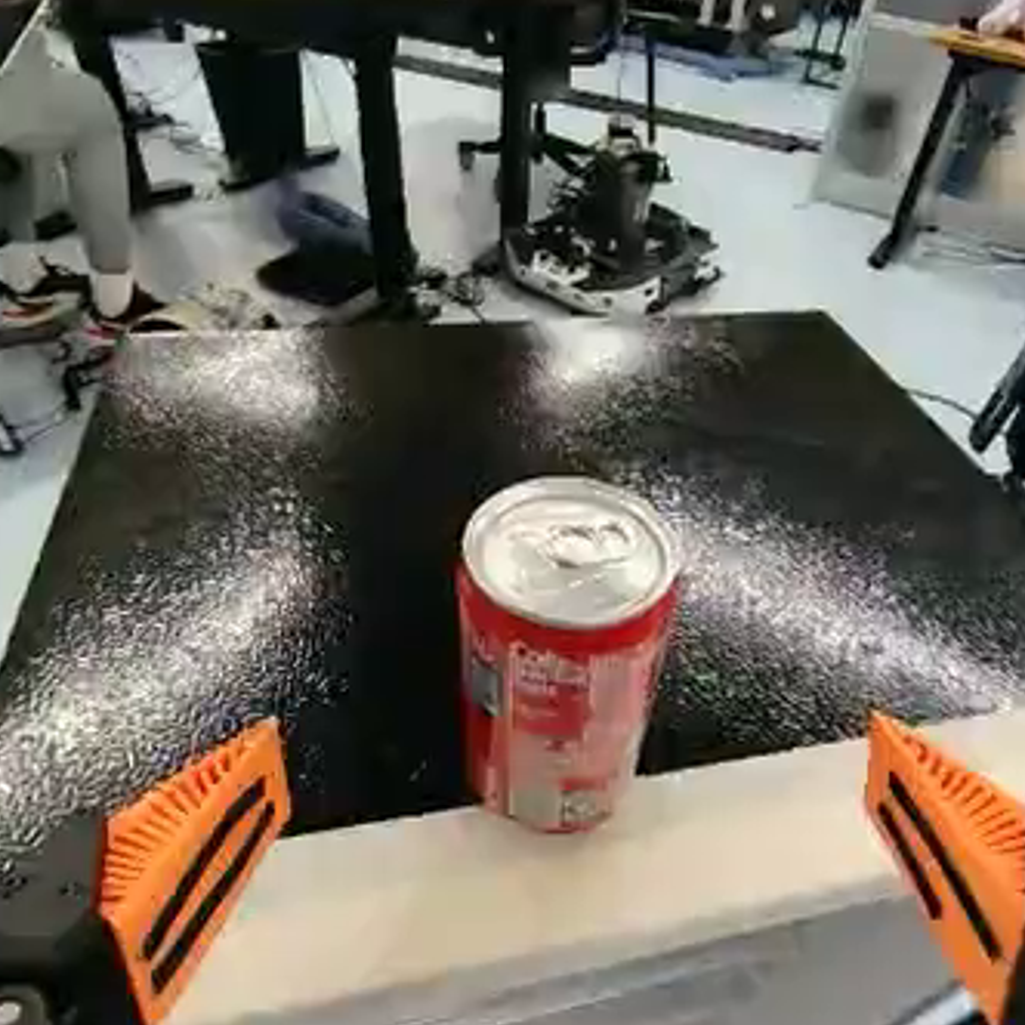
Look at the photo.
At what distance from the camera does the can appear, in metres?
0.186 m
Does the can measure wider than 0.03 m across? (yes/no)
Yes
